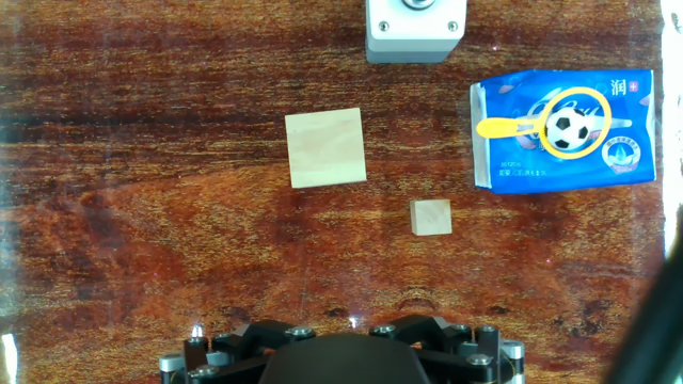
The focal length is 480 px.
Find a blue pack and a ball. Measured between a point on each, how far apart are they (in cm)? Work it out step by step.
Blue pack: at (518, 166), depth ~ 41.2 cm
Ball: at (568, 132), depth ~ 39.3 cm
Gap in the image plane ~ 4.3 cm
Depth gap = 41.2 - 39.3 = 1.9 cm
Total distance = sqrt(gap in the image plane**2 + depth gap**2) = sqrt(4.3**2 + 1.9**2) = 4.7 cm
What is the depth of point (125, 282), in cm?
44.5
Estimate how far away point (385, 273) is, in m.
0.45
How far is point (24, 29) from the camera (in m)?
0.44
